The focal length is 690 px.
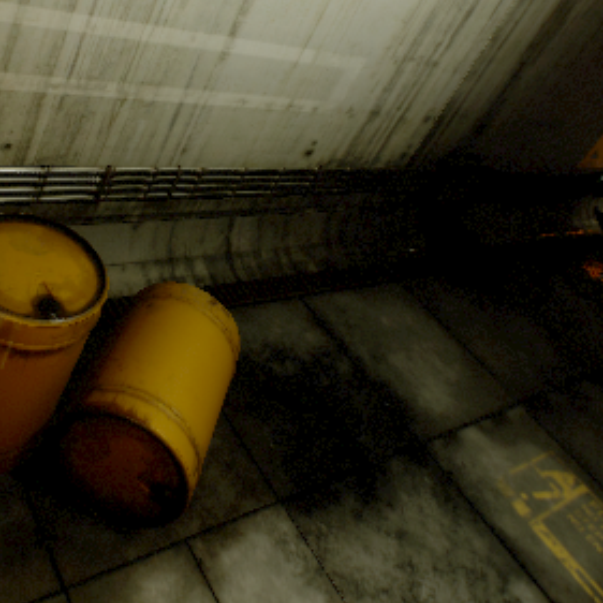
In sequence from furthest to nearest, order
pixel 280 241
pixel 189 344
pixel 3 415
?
pixel 280 241 → pixel 189 344 → pixel 3 415

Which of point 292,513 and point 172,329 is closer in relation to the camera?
point 172,329

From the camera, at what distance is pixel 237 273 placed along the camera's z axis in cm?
609

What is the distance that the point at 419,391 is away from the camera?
6224 millimetres

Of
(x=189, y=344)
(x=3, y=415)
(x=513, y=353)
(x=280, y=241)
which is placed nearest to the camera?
(x=3, y=415)

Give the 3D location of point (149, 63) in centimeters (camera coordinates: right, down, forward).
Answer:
(-96, -152, 412)

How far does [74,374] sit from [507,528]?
319 centimetres

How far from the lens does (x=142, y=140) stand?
4.61m

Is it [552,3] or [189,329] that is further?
[552,3]

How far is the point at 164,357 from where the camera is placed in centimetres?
383

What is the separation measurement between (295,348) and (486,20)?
3321mm

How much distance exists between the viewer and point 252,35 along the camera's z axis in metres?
4.51

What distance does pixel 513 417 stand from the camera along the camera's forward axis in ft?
21.8

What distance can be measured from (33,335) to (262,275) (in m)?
3.39

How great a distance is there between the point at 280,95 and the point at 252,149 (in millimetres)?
514

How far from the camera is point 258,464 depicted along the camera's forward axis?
4758 millimetres

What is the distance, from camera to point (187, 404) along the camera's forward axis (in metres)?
3.74

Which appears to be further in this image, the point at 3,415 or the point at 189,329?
the point at 189,329

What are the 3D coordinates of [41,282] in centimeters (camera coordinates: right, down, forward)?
(-125, -8, 319)

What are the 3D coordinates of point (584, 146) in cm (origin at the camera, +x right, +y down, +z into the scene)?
(362, -212, 972)

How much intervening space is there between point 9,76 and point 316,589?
3.38m

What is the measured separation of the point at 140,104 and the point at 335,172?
97.4 inches

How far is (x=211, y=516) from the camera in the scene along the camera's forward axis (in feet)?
14.1
